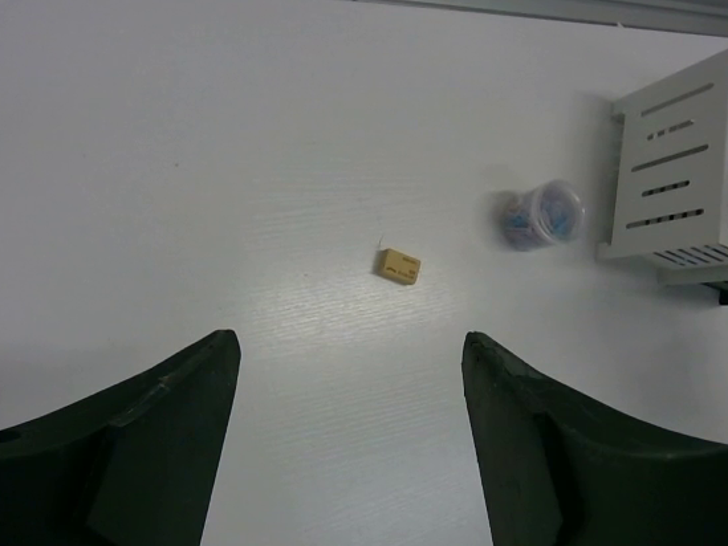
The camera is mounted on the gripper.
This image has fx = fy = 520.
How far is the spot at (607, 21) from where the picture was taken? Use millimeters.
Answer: 607 mm
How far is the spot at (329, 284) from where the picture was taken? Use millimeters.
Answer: 422 mm
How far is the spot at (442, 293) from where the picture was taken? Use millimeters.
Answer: 463 mm
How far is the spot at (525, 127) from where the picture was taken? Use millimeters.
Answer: 523 mm
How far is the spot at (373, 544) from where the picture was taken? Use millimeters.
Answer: 414 mm
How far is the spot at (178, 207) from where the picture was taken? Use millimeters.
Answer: 381 mm
